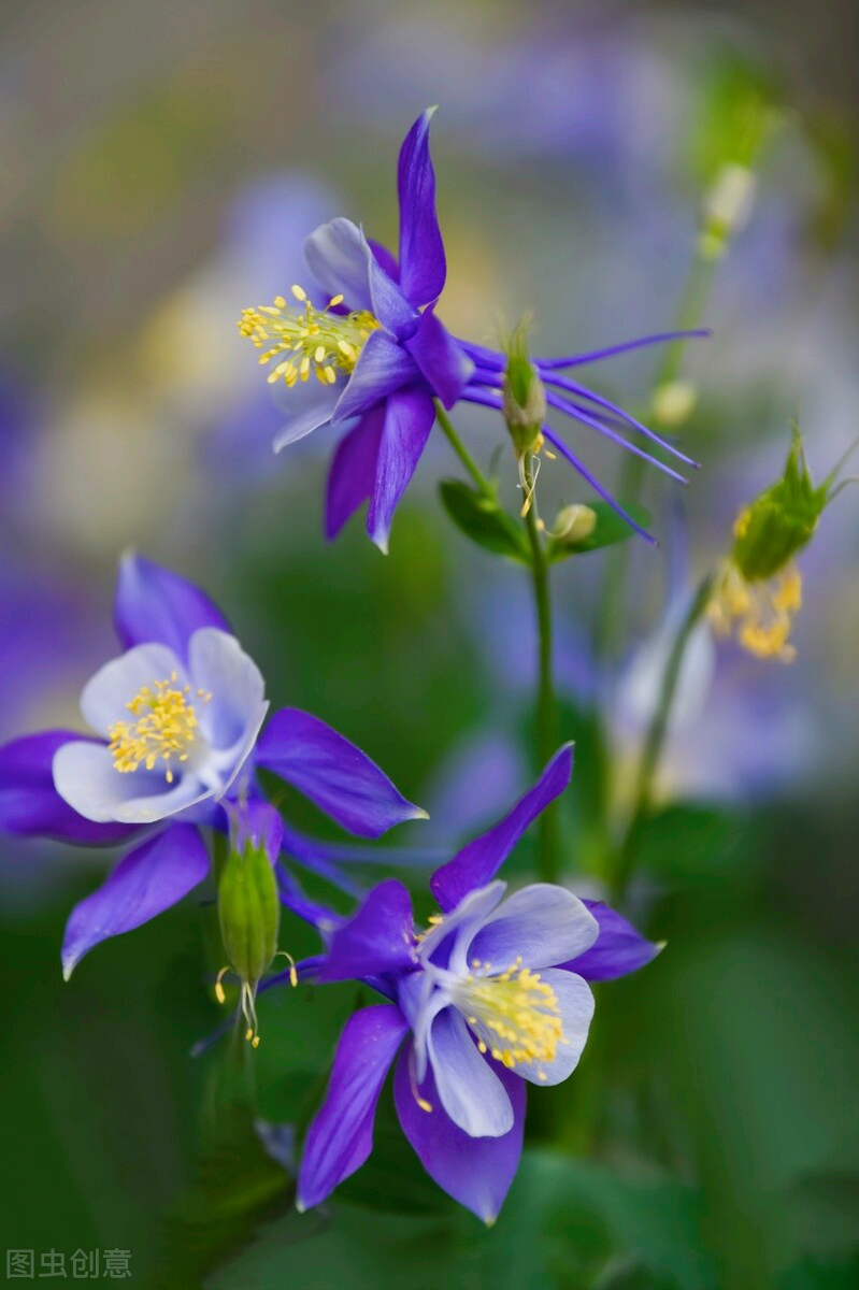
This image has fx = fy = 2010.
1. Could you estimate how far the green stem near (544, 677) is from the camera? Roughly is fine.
27 centimetres from the camera.
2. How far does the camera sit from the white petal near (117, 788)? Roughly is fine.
Depth: 27 centimetres.
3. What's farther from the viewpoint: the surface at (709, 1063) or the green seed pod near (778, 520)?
That would be the surface at (709, 1063).
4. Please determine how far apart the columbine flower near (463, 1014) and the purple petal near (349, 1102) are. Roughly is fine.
About 2 centimetres apart.
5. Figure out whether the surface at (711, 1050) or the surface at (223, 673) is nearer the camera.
That would be the surface at (223, 673).
